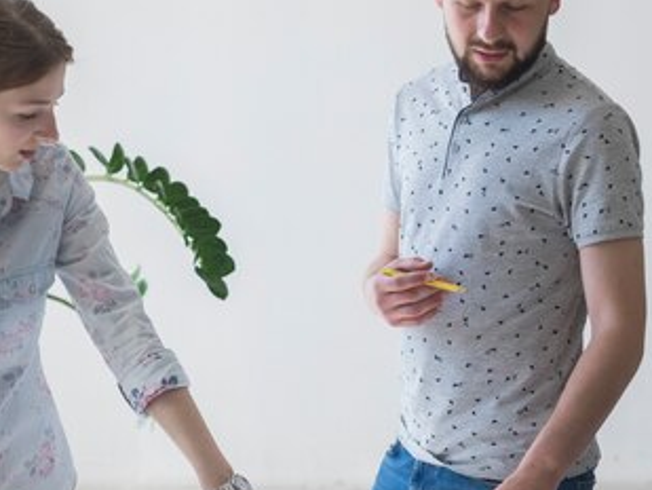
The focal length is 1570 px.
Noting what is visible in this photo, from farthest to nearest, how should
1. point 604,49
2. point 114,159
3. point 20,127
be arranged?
point 604,49 → point 114,159 → point 20,127

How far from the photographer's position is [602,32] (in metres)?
5.52

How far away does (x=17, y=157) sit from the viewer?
2.10 m

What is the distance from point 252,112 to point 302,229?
451 mm

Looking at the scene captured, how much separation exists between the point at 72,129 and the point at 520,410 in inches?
143

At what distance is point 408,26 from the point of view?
218 inches

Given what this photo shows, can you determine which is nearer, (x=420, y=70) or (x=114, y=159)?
(x=114, y=159)

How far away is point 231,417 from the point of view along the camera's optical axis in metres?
5.64

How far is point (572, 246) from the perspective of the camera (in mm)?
2191

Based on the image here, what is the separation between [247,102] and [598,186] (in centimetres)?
354

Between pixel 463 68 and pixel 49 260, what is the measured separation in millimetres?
654

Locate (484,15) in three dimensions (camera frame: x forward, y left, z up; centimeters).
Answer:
(217, -22, 32)

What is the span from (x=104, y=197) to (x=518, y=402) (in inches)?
141

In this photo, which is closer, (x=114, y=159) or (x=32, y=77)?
(x=32, y=77)

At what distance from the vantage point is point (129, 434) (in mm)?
5693

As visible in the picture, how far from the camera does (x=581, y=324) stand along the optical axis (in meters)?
2.26

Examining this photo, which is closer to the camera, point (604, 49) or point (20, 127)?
point (20, 127)

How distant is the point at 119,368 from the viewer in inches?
87.3

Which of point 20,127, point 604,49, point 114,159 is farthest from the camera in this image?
point 604,49

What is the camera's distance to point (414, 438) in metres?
2.32

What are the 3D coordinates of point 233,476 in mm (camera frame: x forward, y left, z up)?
(2126, 126, -314)

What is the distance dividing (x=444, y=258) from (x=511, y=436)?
0.27 metres

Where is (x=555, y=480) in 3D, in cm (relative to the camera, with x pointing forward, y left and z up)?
(202, -29, -30)
